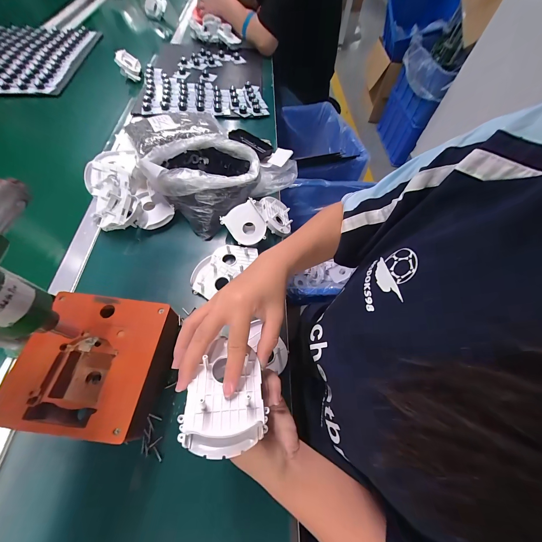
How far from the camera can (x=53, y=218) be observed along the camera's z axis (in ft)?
2.899

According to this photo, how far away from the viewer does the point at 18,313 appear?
0.575 feet

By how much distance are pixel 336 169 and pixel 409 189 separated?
646 mm

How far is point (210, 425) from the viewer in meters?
0.186

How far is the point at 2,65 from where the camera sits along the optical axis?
0.675 meters

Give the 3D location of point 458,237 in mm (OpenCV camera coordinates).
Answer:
(153, -27, 191)

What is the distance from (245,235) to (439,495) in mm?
385

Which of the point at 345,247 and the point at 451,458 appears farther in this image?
the point at 345,247

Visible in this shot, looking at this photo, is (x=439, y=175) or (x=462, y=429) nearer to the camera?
(x=462, y=429)

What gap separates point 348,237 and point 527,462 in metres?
0.265

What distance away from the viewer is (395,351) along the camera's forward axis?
206 millimetres

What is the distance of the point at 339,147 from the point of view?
921mm

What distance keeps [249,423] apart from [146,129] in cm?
60.2

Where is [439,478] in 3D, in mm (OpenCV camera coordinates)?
(112, 137, 156)

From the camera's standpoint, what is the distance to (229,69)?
80.6 cm

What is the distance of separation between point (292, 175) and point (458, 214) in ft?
1.247

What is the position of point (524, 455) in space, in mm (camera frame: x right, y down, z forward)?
(138, 101, 128)

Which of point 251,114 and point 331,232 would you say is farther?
point 251,114

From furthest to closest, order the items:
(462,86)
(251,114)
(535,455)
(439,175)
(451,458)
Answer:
(462,86) > (251,114) > (439,175) > (451,458) > (535,455)

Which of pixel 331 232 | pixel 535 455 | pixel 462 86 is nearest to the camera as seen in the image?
pixel 535 455

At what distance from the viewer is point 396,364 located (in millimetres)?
202

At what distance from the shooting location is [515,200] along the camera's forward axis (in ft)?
0.543

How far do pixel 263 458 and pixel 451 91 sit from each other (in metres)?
1.590
